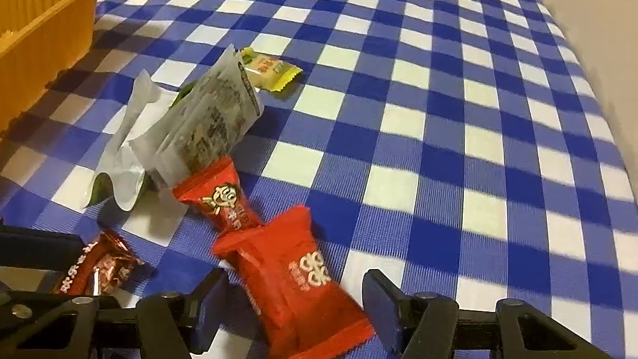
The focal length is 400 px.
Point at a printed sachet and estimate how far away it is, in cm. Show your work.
Pixel: (212, 124)
Endpoints: (180, 99), (232, 152)
Apparent size = √((232 - 180)² + (152 - 99)²) = 74 px
Real size ≈ 3.8 cm
Distance = focal length · real size / apparent size = 400 · 3.8 / 74 = 20.5 cm
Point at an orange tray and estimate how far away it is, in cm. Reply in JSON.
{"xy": [6, 50], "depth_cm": 18.7}
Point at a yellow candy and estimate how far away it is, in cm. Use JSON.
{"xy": [267, 68], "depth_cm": 25.5}
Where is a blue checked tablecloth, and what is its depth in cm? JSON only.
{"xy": [428, 39], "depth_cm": 30.8}
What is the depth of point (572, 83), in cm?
28.2
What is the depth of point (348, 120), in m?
0.24
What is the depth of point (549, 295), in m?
0.17
